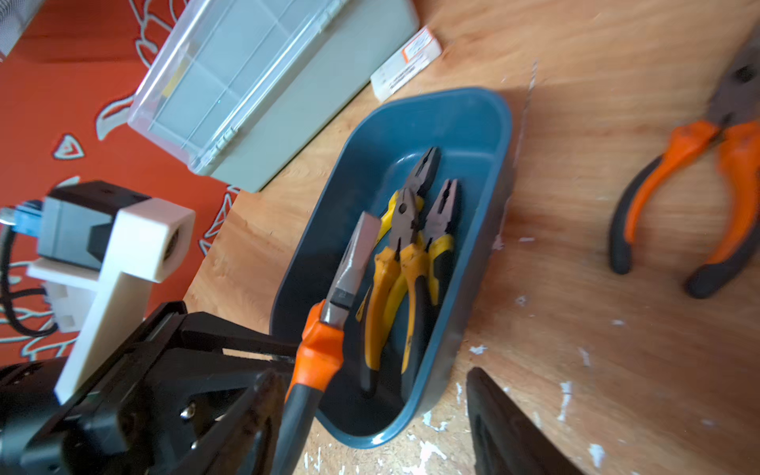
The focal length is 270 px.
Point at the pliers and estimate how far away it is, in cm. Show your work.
Position in the image: (320, 350)
Opposite edges: (302, 338), (342, 349)
Size in the image = sqrt((342 - 302)^2 + (349 - 338)^2) = 41 px
True size: about 2.1 cm
Distance from the camera = focal length * true size / size in the image = 270 * 2.1 / 41 = 13.8 cm
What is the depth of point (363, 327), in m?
0.220
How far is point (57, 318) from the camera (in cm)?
13.6
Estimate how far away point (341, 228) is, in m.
0.299
